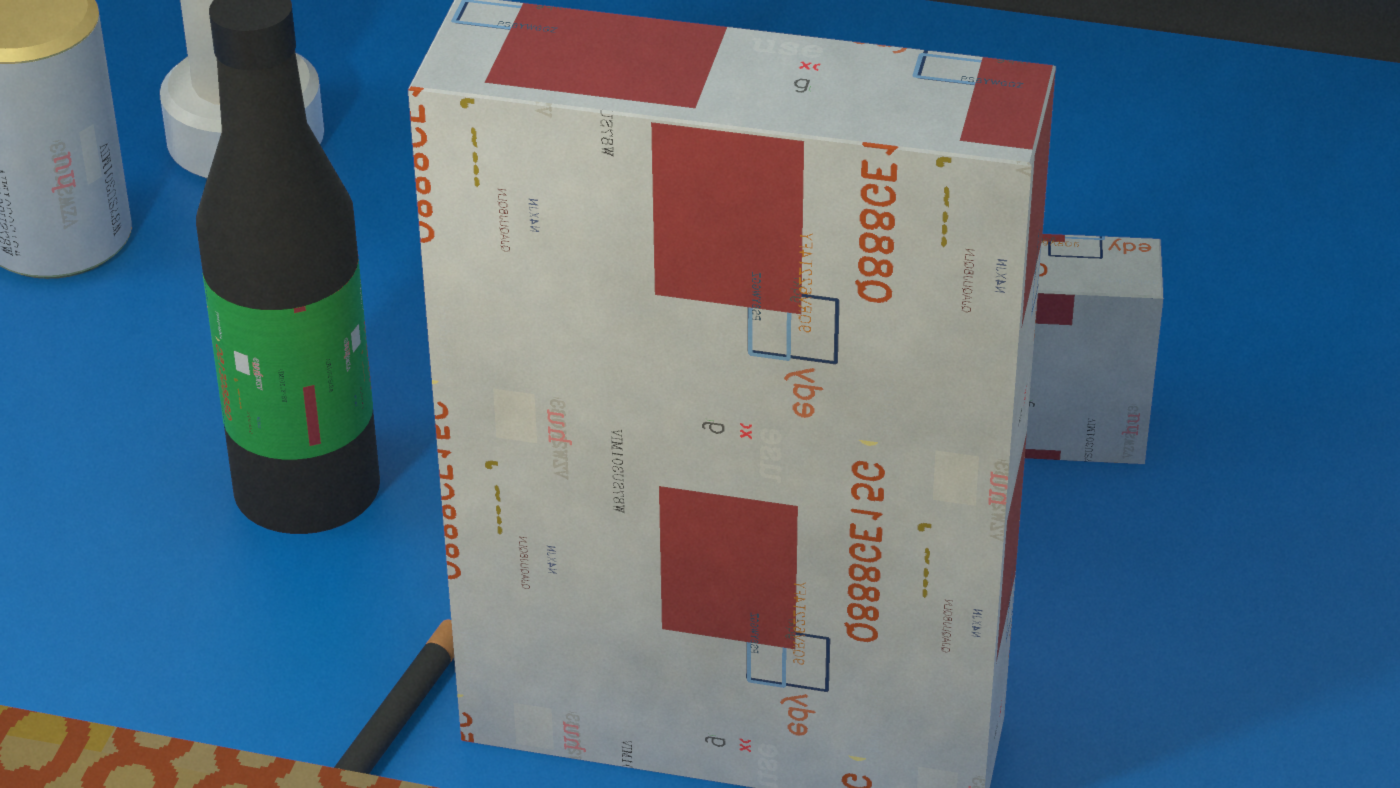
> How far would I have to move to get from the box at <729, 390> to the bottle at <283, 290> in a straight line in cm?
Roughly 22.7 cm.
> What is the direct line distance between pixel <669, 482> and pixel <469, 725> in cm?
Roughly 15.6 cm.
> Compute the depth of the box at <729, 390> in camera coordinates. Use cm.
Roughly 102.6 cm.
> Distance between pixel <408, 515> and pixel <908, 521> please
Use cm.
Roughly 28.7 cm.
> Can you tell how far pixel <669, 482> is from the camera in cm?
Roughly 105.8 cm.
